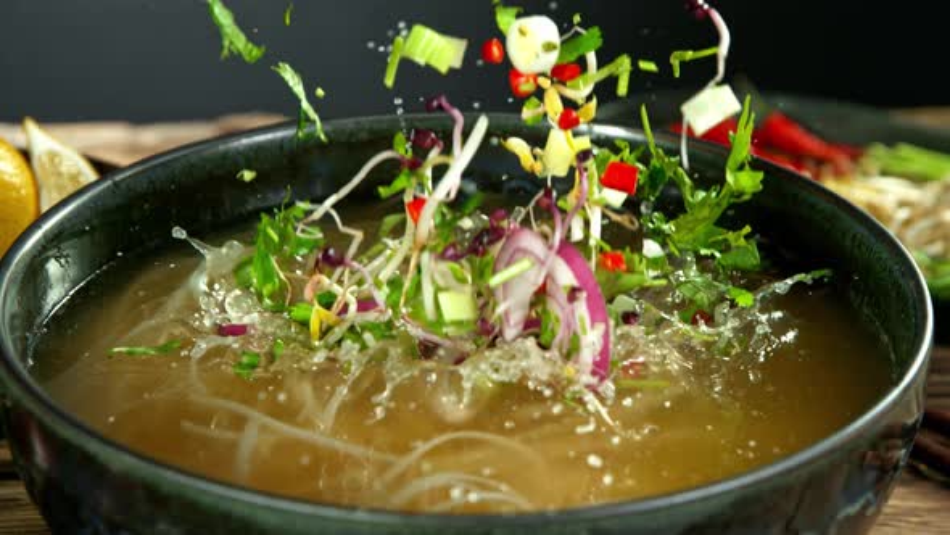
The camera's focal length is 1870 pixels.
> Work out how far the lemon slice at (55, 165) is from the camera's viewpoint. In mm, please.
570 mm from the camera.
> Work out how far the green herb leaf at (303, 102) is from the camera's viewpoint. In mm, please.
411 mm from the camera.
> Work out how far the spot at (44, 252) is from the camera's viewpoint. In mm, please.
415 mm from the camera.
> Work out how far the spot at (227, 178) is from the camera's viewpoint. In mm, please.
470 mm from the camera.
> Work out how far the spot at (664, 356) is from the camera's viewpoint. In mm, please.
402 mm from the camera.
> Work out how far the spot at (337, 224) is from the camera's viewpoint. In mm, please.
482 mm from the camera.
